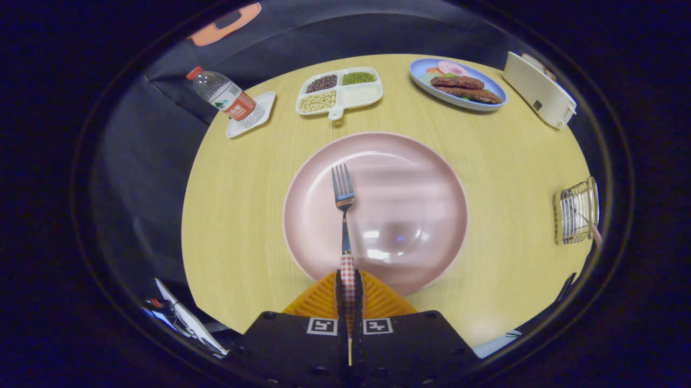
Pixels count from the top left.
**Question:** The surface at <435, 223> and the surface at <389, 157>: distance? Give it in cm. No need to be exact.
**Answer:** about 11 centimetres

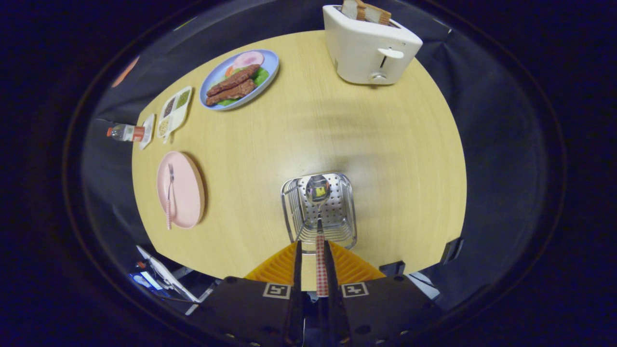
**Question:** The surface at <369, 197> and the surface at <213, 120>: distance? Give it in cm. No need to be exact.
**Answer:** about 38 centimetres

